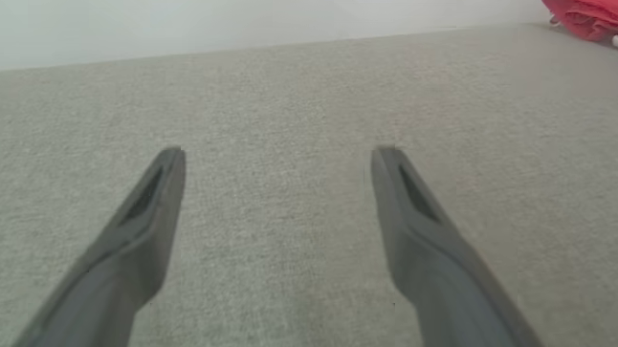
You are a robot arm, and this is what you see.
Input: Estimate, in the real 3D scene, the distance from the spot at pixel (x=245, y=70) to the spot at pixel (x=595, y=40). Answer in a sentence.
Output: The distance separating the spot at pixel (x=245, y=70) and the spot at pixel (x=595, y=40) is roughly 11.2 inches.
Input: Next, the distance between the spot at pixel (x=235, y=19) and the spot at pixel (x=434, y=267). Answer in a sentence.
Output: The spot at pixel (x=235, y=19) and the spot at pixel (x=434, y=267) sit about 18.7 inches from each other.
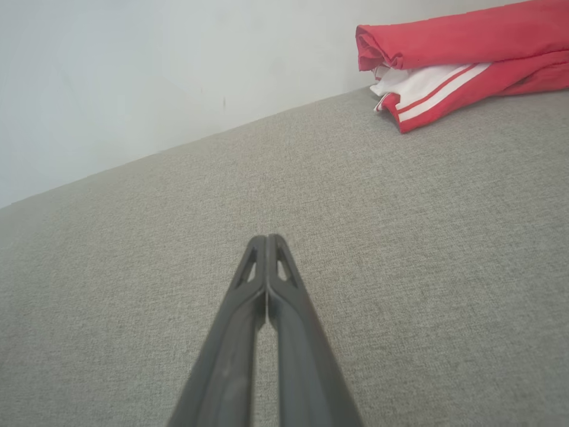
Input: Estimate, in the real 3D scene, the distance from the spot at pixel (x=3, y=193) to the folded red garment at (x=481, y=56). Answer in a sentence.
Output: The distance separating the spot at pixel (x=3, y=193) and the folded red garment at (x=481, y=56) is roughly 37.4 inches.
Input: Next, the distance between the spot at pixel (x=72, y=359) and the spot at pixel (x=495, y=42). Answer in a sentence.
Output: The spot at pixel (x=72, y=359) and the spot at pixel (x=495, y=42) sit about 16.9 inches from each other.
